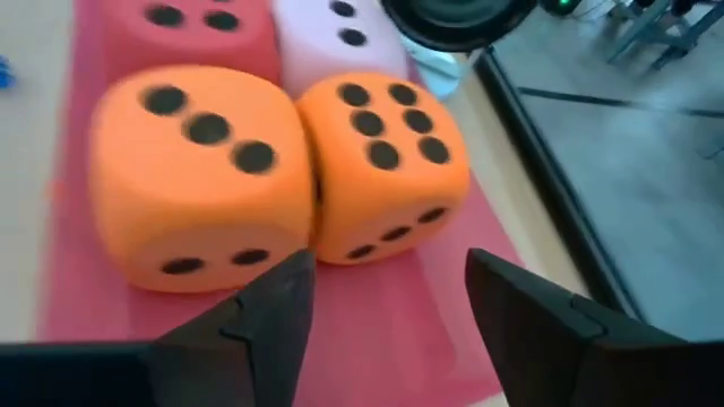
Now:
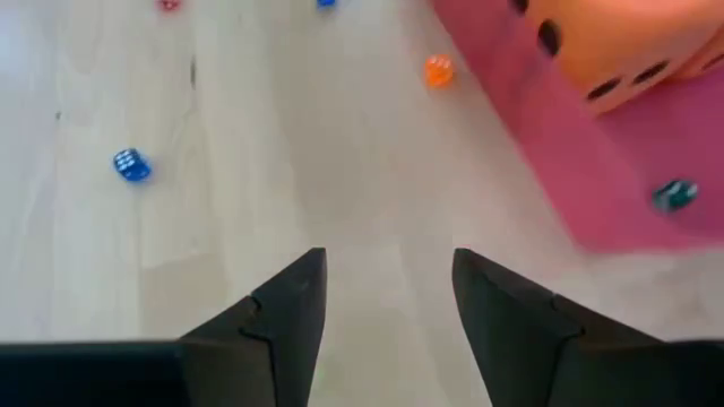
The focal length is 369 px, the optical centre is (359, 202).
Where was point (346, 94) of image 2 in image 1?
out of view
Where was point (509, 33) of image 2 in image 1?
hidden
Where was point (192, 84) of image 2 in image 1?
out of view
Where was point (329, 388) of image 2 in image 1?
out of view
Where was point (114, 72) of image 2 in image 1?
out of view
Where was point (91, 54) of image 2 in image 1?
out of view
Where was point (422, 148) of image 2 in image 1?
out of view
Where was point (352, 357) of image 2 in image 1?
out of view
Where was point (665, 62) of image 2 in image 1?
[264, 254]
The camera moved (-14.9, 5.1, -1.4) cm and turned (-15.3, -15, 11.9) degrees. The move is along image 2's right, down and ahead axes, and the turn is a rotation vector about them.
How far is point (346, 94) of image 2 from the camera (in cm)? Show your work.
In image 1: out of view, so can't triangulate
Depth by eye: about 23.3 cm
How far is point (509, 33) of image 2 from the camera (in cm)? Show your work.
In image 1: hidden, so can't triangulate
Depth by eye: about 19.0 cm
